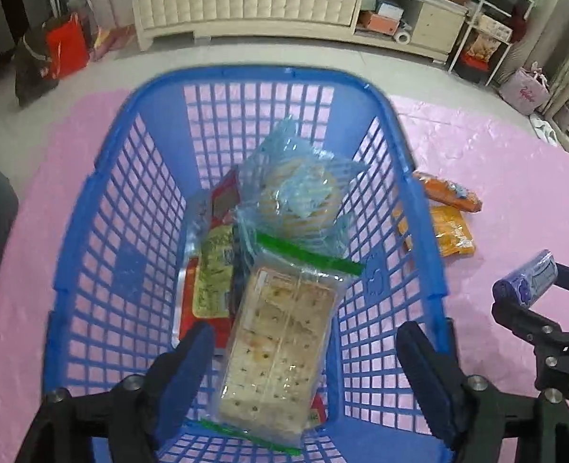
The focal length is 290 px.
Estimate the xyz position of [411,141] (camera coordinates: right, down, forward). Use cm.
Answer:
(15.7, -11.5, 33.1)

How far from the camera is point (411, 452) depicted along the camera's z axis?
94 millimetres

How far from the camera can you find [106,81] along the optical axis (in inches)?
43.22

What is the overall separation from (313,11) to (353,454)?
60.99 inches

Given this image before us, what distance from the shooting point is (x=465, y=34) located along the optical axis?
1067mm

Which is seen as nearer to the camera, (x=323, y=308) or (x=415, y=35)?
(x=323, y=308)

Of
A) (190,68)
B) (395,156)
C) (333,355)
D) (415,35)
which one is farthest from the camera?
(415,35)

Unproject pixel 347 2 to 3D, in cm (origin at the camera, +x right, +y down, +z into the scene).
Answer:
(27.8, -110.3, 105.0)

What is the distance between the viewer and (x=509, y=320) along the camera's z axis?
12.7 cm

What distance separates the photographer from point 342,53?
4.044 feet

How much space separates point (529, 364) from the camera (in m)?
0.198

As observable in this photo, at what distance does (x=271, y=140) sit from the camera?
204 mm

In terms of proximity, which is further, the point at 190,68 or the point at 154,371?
the point at 190,68

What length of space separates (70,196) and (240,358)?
0.274 m

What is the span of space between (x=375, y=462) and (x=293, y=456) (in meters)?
0.056

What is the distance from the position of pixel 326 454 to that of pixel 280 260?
12.6 cm

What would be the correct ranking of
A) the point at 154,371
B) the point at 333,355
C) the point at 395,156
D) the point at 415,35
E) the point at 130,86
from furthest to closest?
the point at 415,35 > the point at 130,86 > the point at 333,355 > the point at 395,156 > the point at 154,371

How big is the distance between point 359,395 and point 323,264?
0.093m

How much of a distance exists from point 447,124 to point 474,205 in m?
0.163

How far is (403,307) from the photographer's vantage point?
0.430ft

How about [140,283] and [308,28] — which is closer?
[140,283]

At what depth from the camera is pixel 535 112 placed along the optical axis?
1.229 metres

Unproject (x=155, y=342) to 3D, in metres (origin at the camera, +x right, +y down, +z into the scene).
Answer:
(-0.094, 0.077, 0.183)
